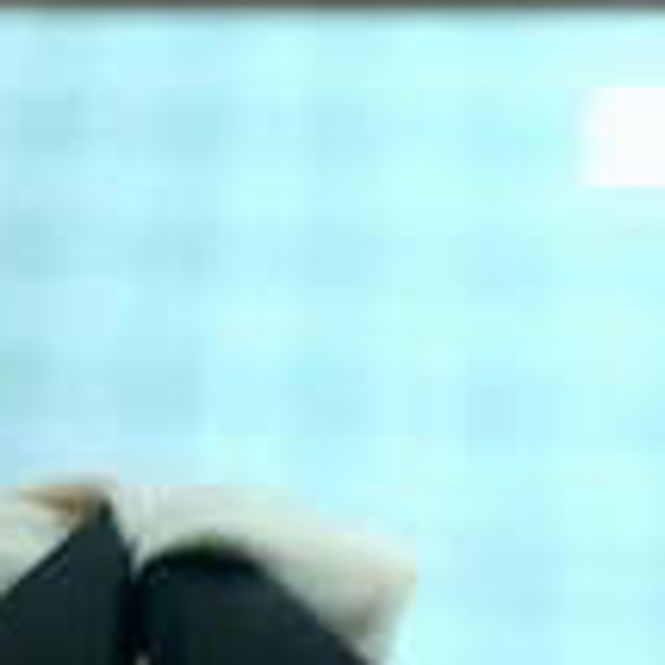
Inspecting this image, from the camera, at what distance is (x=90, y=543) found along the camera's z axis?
175 mm

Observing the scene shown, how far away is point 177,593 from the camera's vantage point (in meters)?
0.162

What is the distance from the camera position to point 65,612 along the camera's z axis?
5.93 inches

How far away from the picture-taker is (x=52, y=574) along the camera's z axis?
16.3 cm

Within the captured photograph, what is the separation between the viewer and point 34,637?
0.144 m
